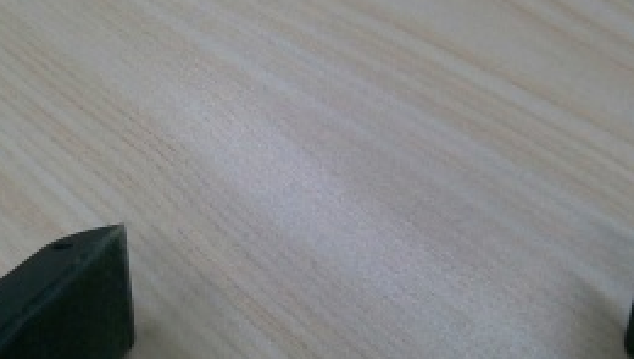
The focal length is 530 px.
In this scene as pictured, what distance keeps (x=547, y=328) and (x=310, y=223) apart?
0.162 feet

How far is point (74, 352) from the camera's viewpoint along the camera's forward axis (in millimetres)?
66

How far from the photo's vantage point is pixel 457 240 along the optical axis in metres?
0.11

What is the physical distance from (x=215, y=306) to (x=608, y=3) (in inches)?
4.95

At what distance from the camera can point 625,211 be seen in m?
0.11

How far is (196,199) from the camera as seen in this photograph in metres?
0.11

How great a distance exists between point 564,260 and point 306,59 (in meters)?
0.07

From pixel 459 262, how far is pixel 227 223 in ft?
0.15

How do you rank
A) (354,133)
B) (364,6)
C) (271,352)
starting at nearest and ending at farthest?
(271,352), (354,133), (364,6)

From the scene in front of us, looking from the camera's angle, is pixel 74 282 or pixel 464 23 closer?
pixel 74 282

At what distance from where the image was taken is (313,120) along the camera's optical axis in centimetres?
12.2

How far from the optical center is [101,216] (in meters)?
0.11

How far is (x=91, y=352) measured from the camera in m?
0.07

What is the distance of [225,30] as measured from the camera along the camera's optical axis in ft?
0.45

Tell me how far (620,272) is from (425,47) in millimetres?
68

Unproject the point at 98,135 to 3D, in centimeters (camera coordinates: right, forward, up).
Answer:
(-4.9, 12.0, 1.0)

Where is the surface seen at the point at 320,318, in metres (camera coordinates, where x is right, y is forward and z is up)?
(0.001, 0.098, -0.026)

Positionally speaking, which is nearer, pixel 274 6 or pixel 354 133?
pixel 354 133

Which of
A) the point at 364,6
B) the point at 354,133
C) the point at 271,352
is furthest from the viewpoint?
the point at 364,6

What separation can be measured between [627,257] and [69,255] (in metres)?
0.10

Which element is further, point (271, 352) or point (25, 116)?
point (25, 116)

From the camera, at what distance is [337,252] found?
0.10 meters

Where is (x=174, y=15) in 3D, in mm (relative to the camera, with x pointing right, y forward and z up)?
(-37, 139, 42)
